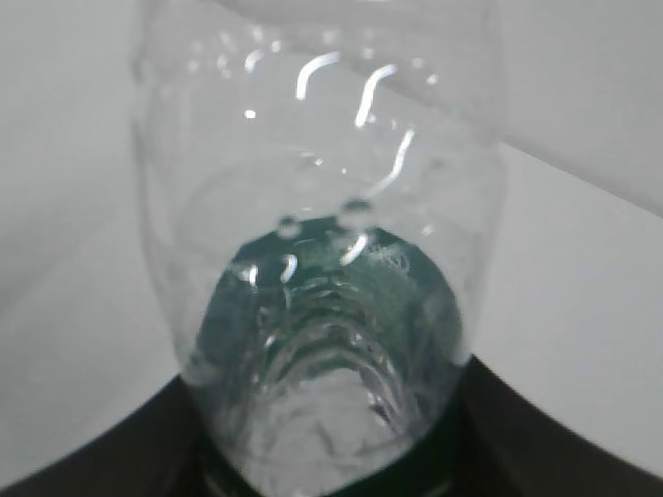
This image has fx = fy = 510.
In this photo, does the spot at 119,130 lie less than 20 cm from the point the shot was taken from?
no

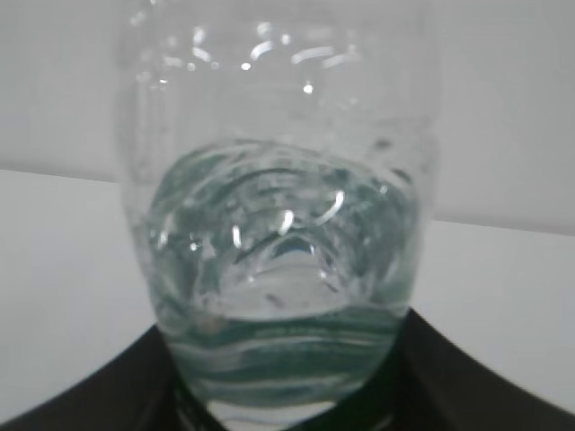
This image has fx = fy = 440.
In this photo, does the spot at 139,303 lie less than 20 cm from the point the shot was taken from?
no

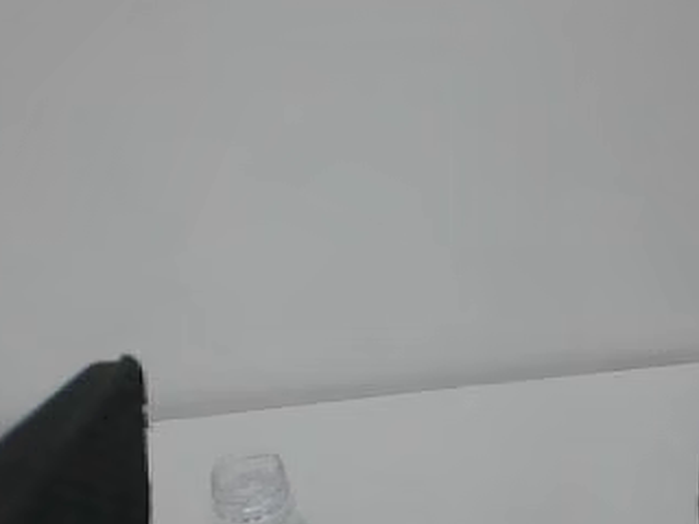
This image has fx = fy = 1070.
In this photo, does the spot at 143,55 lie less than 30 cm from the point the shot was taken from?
no

